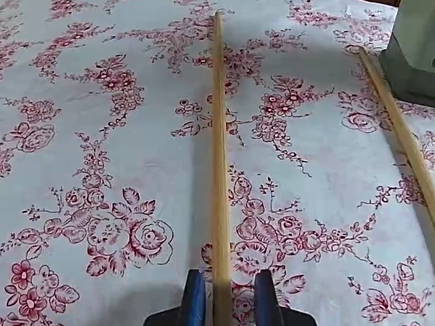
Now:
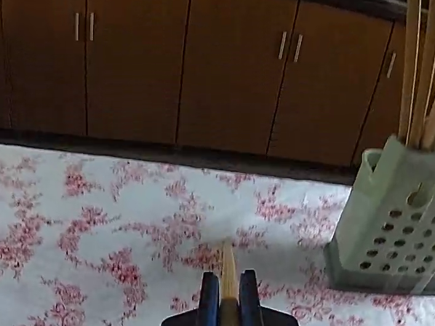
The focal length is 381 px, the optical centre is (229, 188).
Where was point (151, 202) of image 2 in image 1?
[154, 10]
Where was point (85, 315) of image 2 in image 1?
[55, 132]
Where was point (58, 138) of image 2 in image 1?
hidden
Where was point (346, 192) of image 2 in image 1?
[394, 9]
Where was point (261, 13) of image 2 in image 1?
out of view
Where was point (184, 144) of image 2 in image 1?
hidden
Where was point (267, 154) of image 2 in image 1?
hidden
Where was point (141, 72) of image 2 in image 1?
out of view
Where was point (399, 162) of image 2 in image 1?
out of view
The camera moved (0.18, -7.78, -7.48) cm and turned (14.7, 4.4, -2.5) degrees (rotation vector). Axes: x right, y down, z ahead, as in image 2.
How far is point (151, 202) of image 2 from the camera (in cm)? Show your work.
Same point in image 1: (154, 10)
Lens distortion: too large to triangulate
Depth by eye ≈ 34.9 cm
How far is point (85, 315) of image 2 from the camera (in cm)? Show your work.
Same point in image 1: (55, 132)
Lens distortion: too large to triangulate
Depth by eye ≈ 24.3 cm
